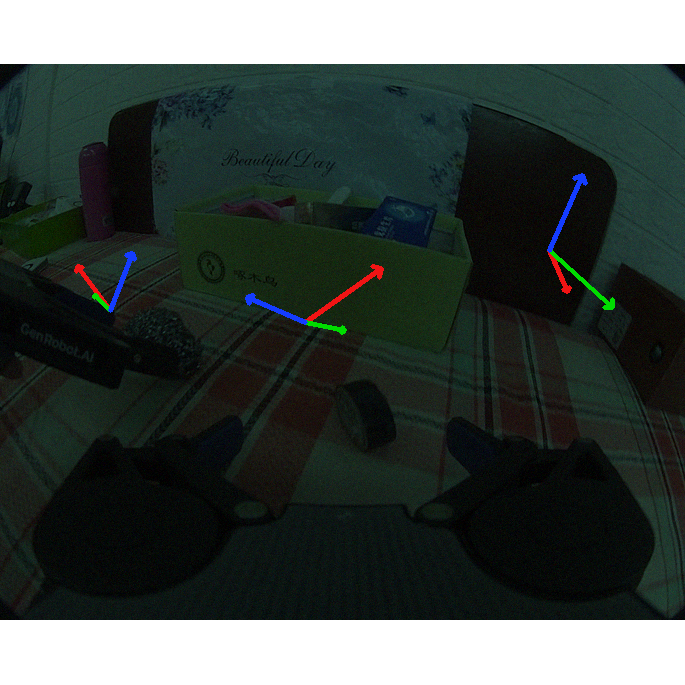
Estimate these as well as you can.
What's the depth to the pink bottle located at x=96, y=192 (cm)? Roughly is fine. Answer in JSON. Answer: {"estimate_cm": 41}
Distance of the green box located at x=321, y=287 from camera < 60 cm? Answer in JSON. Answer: {"estimate": true}
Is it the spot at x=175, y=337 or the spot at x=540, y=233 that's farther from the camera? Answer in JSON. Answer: {"estimate": "spot at x=540, y=233"}
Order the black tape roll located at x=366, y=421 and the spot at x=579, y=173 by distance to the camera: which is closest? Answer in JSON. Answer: {"estimate": "black tape roll located at x=366, y=421"}
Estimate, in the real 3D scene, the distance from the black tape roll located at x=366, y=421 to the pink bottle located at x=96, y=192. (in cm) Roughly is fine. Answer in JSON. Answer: {"estimate_cm": 62}
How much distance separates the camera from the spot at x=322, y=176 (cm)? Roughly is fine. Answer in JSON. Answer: {"estimate_cm": 37}
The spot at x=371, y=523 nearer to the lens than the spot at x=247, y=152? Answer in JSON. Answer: {"estimate": true}
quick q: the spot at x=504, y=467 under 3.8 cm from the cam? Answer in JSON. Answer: {"estimate": false}
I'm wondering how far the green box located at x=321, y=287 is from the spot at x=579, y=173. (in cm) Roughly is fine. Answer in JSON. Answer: {"estimate_cm": 35}
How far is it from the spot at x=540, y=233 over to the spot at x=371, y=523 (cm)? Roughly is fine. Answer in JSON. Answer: {"estimate_cm": 40}
